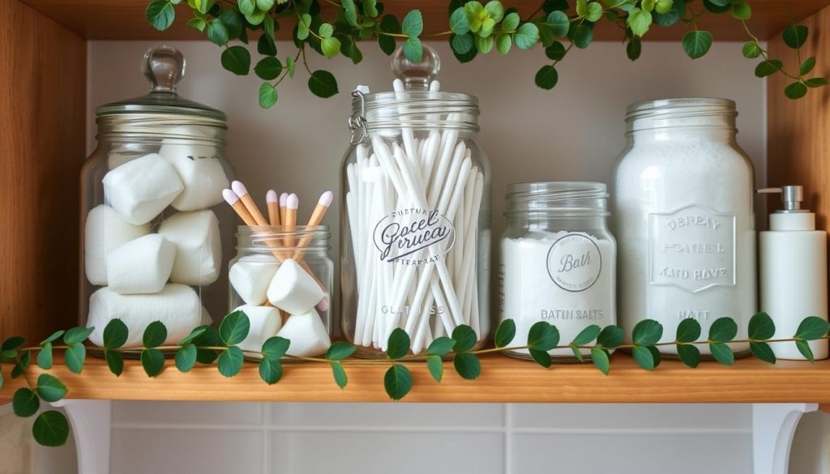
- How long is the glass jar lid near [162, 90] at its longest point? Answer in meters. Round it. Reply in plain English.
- Measured end to end, the glass jar lid near [162, 90] is approximately 0.11 m.
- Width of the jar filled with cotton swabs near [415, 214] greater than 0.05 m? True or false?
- True
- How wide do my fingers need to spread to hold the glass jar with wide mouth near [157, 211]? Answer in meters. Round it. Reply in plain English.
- The glass jar with wide mouth near [157, 211] is roughly 0.12 m across.
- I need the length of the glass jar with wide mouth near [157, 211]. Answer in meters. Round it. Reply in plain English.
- The longest visible dimension of the glass jar with wide mouth near [157, 211] is 0.24 m.
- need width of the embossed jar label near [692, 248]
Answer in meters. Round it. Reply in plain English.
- For the embossed jar label near [692, 248], the width is 0.07 m.
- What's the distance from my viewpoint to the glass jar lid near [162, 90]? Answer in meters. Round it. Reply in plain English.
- Measured from the camera, the glass jar lid near [162, 90] is 0.86 m away.
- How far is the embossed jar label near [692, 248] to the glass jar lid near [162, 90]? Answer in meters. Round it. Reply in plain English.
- The distance from the embossed jar label near [692, 248] to the glass jar lid near [162, 90] is 0.46 m.
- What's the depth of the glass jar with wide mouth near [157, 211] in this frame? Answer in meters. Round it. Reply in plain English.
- The glass jar with wide mouth near [157, 211] appears at a camera distance of 0.81 m.
